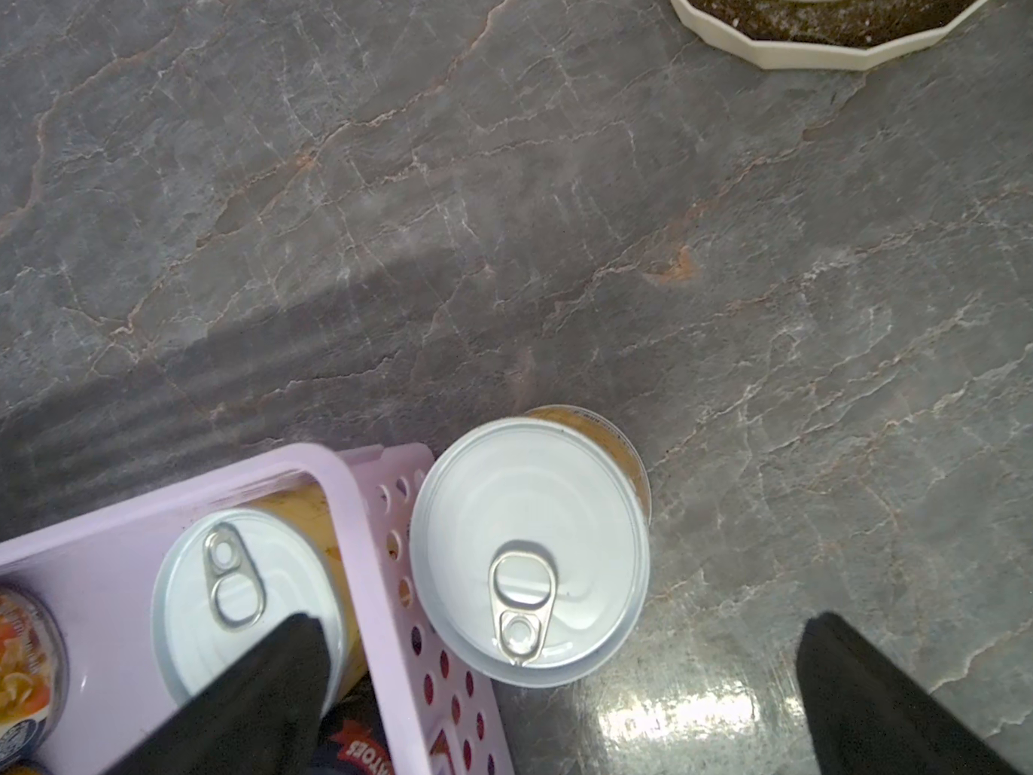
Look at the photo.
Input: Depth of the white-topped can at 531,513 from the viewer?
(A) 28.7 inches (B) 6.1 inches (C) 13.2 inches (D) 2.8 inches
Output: (B)
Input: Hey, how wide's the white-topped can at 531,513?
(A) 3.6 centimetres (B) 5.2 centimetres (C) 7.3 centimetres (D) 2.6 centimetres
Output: (C)
